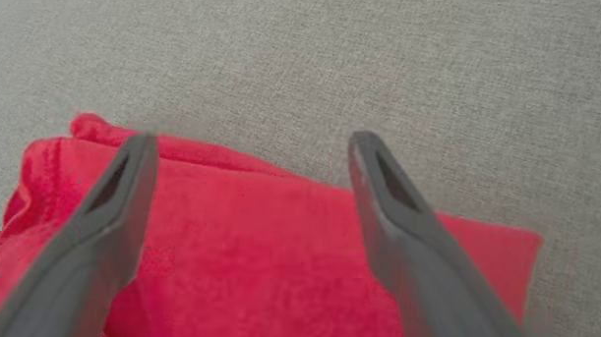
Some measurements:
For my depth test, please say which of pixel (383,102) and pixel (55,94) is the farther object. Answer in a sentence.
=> Between pixel (383,102) and pixel (55,94), the object deeper in the scene is pixel (55,94).
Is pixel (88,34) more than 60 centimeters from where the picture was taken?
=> Nope
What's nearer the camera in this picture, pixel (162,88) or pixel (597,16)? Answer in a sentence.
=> In the comparison between pixel (162,88) and pixel (597,16), the closer to the camera is pixel (597,16).
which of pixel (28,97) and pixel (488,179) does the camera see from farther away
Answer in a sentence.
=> Looking at pixel (28,97) and pixel (488,179), the one further back is pixel (28,97).
